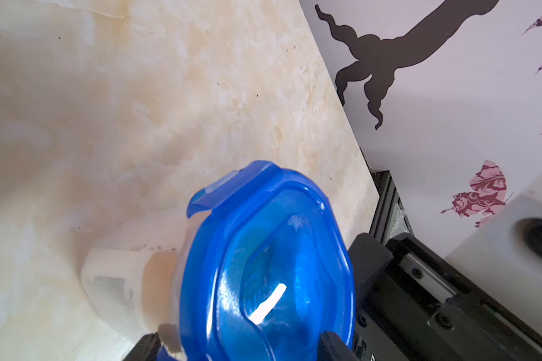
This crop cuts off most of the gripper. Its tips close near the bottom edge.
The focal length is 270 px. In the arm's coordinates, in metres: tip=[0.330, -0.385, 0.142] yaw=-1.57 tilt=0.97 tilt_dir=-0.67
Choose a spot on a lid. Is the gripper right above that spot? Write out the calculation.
Lid: pixel (264, 300)
Going straight down, the gripper lands at: (111, 309)
Error right in the image ≈ 0.010 m
Error up in the image ≈ 0.016 m
Image right, in the arm's axes = (cos(yaw), sin(yaw)) = (cos(-1.57), sin(-1.57)) = (0.001, -1.000)
Image up, in the arm's axes = (-sin(yaw), cos(yaw)) = (1.000, 0.001)
Move = error right · image right + error up · image up = 0.010 · (0.001, -1.000) + 0.016 · (1.000, 0.001) = (0.016, -0.010) m
New position = tip + move = (0.330, -0.385) + (0.016, -0.010) = (0.346, -0.395) m
Length of the move = √(0.016² + (-0.010)²) = 0.019 m
Lined up (within 0.02 m)? 0.019 < 0.02, so yes
